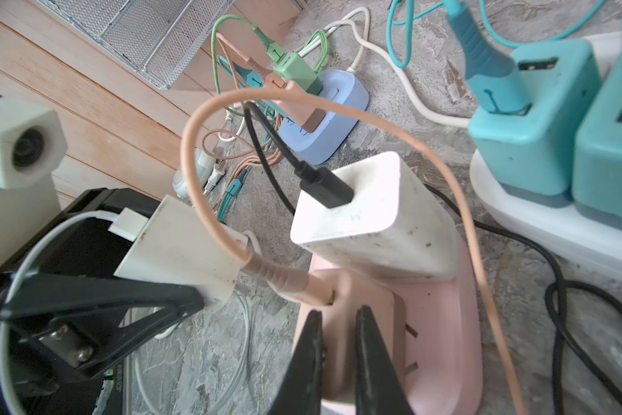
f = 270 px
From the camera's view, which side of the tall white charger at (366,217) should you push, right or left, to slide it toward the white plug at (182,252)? right
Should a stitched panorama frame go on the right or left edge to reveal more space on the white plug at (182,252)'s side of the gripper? left
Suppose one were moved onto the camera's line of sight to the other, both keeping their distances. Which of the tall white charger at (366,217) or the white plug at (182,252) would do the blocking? the tall white charger
